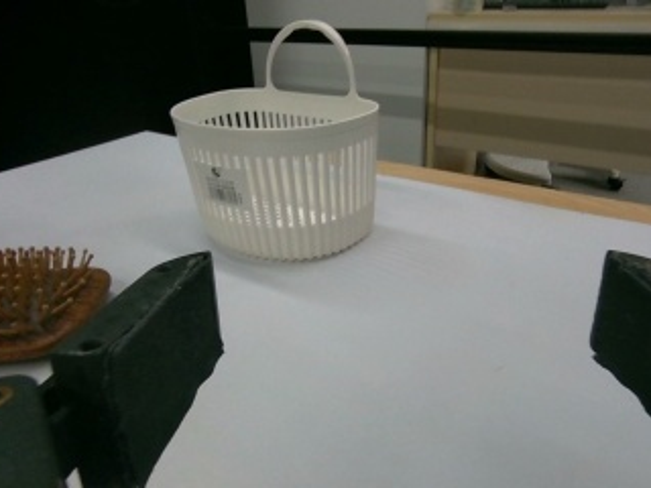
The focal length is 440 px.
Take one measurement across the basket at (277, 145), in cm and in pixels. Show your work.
True size ≈ 14.1 cm
Edges: (190, 178), (377, 116)
Size in the image = √((377 − 190)² + (178 − 116)²) = 197 px
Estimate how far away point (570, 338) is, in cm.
24.6
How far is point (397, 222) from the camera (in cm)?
37.8
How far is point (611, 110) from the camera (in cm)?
123.8
